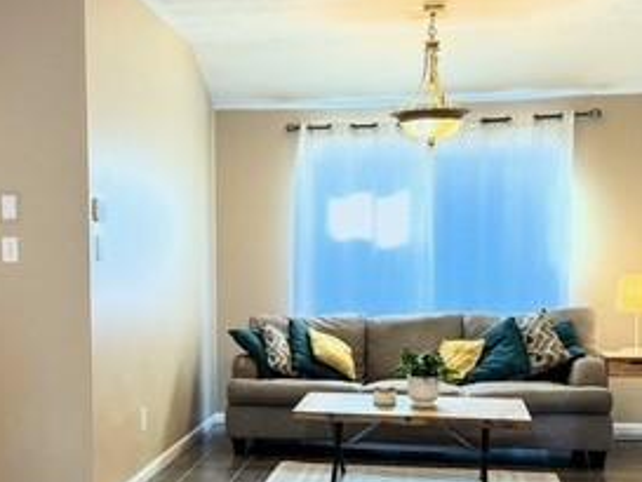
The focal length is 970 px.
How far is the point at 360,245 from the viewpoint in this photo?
723 cm

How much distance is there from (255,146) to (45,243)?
312 centimetres

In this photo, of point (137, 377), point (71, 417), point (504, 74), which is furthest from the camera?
point (504, 74)

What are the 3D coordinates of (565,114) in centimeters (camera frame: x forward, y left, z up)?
(714, -169, 87)

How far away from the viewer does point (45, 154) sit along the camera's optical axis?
4418mm

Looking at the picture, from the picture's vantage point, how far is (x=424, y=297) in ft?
23.6

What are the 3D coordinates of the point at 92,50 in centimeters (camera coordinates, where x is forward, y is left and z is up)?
(454, 107, 89)

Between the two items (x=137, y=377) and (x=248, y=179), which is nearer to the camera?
(x=137, y=377)

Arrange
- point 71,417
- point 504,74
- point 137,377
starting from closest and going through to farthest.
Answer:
point 71,417 < point 137,377 < point 504,74

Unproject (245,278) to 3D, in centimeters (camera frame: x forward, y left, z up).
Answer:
(734, 58, -29)

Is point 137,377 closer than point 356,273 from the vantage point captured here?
Yes

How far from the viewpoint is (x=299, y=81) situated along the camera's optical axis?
23.1 ft

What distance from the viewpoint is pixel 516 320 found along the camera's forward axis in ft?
22.0

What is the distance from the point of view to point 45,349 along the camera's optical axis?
4408 mm

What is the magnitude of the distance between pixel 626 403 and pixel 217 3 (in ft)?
13.1

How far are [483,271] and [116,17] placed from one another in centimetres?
340

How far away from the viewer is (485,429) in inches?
194

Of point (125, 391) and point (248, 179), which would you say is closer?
point (125, 391)

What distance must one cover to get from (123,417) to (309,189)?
284 cm

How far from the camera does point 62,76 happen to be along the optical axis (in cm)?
441

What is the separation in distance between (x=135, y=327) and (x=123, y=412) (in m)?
0.49

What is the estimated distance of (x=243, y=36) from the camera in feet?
20.5

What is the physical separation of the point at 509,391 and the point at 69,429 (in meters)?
2.87
